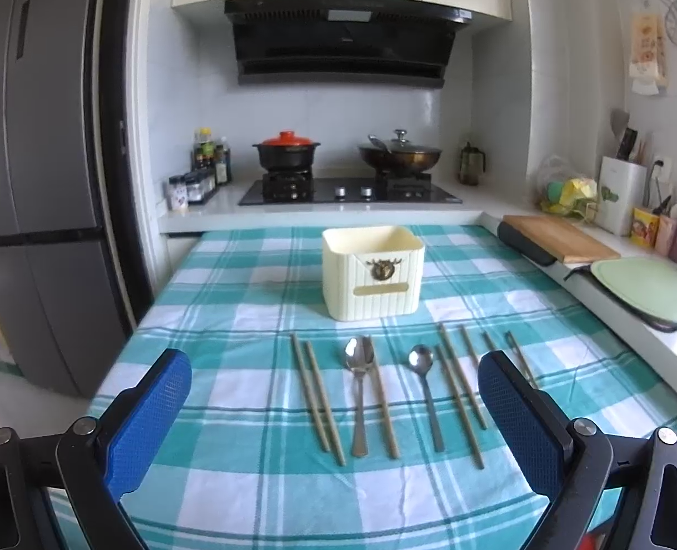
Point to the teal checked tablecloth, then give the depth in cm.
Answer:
(246, 476), 31.0 cm

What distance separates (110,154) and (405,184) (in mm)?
1008

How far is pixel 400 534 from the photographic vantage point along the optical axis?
0.250 m

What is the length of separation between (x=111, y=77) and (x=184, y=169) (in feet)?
1.726

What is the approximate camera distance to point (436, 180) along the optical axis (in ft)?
4.982

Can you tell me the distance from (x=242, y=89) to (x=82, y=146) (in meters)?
0.786

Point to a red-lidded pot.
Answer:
(287, 153)

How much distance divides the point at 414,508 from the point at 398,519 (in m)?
0.020

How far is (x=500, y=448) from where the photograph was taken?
13.16 inches

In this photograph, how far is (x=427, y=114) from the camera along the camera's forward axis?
1.438 m

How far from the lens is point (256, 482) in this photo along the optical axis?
0.999 feet

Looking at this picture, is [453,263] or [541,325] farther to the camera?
[453,263]

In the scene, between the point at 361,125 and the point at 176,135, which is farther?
the point at 361,125

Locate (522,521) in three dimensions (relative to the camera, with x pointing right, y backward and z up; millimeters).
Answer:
(185, -242, -251)

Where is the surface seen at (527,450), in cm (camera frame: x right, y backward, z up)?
(5.2, -7.5, -4.9)

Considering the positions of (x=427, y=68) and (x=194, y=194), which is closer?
(x=194, y=194)

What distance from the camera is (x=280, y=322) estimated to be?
585 mm

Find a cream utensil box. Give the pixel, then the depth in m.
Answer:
(372, 273), 0.555 m

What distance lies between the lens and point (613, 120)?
0.842m

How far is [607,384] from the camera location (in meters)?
0.393

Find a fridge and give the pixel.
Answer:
[30, 164]
